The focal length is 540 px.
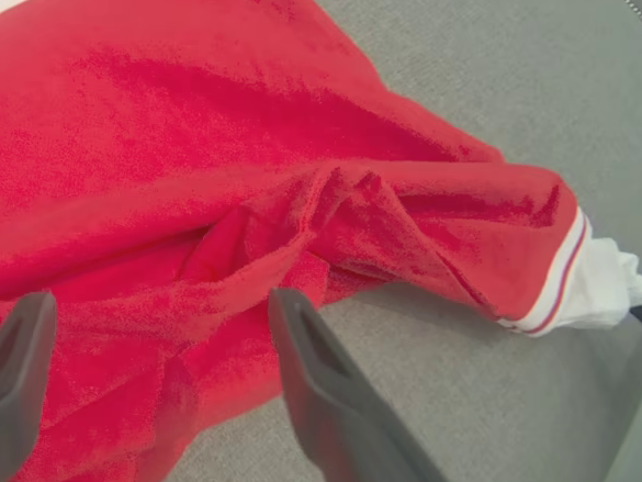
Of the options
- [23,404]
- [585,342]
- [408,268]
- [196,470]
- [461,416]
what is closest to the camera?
[23,404]

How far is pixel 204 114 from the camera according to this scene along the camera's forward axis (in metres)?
0.197

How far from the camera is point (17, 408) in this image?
7.0cm

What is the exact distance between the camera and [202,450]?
0.184 meters

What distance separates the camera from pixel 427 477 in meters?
0.071

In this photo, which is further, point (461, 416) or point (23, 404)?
point (461, 416)

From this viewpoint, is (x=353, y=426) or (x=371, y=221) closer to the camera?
(x=353, y=426)

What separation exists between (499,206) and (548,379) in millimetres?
106

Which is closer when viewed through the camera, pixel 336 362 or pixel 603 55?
pixel 336 362

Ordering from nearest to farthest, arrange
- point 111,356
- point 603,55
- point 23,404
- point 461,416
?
1. point 23,404
2. point 111,356
3. point 461,416
4. point 603,55

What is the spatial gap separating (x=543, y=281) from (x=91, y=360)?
0.604 ft

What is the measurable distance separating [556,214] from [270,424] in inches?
5.66

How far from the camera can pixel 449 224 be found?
8.65 inches

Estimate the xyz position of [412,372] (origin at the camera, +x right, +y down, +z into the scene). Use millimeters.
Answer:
(38, 57, 249)

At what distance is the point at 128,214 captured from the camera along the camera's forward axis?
153mm

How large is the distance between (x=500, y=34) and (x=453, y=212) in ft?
0.539

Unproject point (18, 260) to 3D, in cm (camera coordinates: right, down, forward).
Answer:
(-7.9, 0.5, 12.9)

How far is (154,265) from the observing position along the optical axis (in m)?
0.167

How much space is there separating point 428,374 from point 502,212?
7.5 centimetres

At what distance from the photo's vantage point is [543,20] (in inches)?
14.61

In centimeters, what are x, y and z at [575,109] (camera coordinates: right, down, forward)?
(14.3, -7.6, 36.0)

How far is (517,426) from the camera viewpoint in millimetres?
275

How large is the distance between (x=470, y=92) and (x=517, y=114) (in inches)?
1.30
